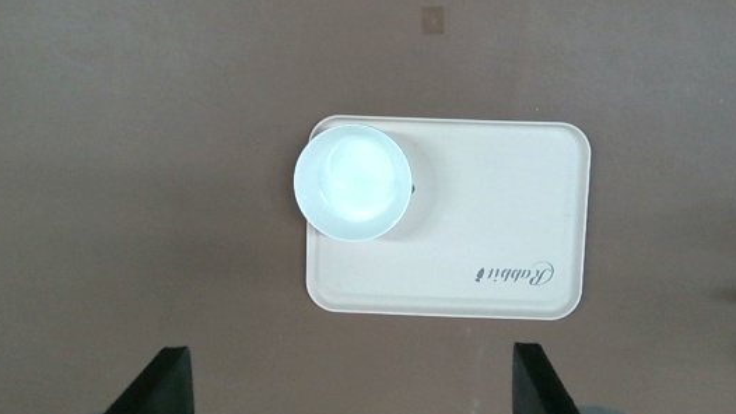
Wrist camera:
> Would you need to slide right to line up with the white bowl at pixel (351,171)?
No
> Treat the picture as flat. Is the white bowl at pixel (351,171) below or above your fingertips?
Above
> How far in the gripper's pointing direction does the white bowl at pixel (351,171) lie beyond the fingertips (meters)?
0.423 meters
